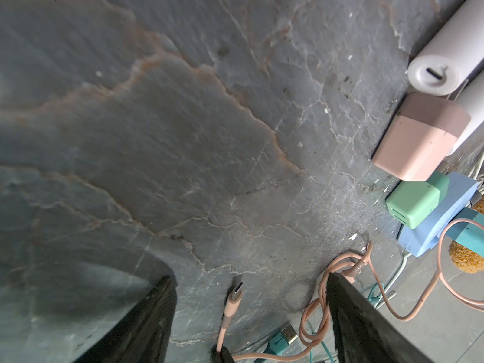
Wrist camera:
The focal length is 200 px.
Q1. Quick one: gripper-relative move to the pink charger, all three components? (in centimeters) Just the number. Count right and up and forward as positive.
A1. (+9.8, +6.0, +5.0)

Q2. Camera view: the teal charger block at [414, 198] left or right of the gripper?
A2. right

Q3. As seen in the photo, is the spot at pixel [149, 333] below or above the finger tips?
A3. below

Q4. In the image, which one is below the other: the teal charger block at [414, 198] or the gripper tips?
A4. the gripper tips

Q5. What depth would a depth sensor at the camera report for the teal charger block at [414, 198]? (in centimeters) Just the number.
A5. 17.8

